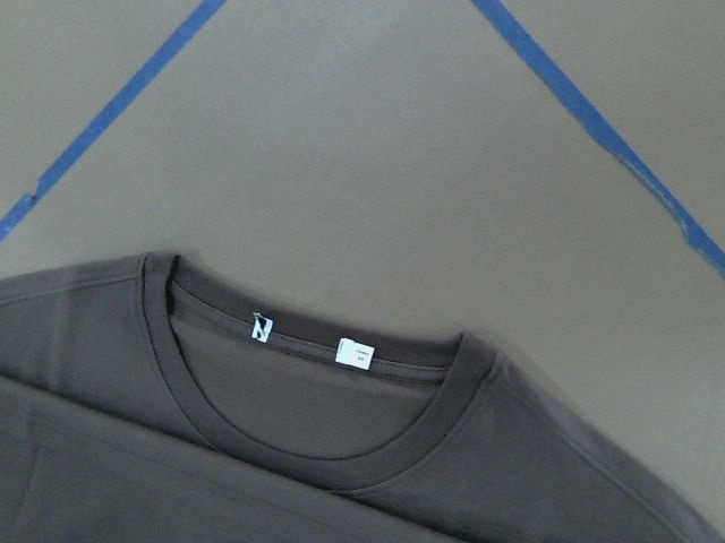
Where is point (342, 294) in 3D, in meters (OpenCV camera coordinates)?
(-0.012, 0.013, 0.283)

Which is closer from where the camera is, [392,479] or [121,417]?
[392,479]

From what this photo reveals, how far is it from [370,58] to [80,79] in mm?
175

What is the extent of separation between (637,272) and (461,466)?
132 mm

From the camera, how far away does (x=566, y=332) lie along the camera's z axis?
260 millimetres

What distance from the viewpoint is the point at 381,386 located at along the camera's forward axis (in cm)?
28.1

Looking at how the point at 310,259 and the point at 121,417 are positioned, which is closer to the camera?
the point at 310,259

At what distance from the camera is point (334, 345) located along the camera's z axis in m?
0.285

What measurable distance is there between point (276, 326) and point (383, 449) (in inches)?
3.48

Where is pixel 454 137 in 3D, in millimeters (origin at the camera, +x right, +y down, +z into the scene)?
(46, -67, 267)

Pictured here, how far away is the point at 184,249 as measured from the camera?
301mm

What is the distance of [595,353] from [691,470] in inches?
2.80

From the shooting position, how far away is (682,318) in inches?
9.81

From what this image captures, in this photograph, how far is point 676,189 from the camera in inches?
9.70

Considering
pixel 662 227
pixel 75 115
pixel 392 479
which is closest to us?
pixel 662 227

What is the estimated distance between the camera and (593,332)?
25.8 cm

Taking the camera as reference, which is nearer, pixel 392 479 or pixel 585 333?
pixel 585 333

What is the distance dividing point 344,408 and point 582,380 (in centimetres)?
12.3

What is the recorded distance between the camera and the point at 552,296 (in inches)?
10.27

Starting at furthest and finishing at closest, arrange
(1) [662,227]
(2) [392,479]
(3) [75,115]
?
(3) [75,115] → (2) [392,479] → (1) [662,227]

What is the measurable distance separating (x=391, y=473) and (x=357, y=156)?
0.560 ft

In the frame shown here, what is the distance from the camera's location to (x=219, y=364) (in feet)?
0.979

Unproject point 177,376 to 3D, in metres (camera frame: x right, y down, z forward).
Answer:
(-0.108, 0.062, 0.304)
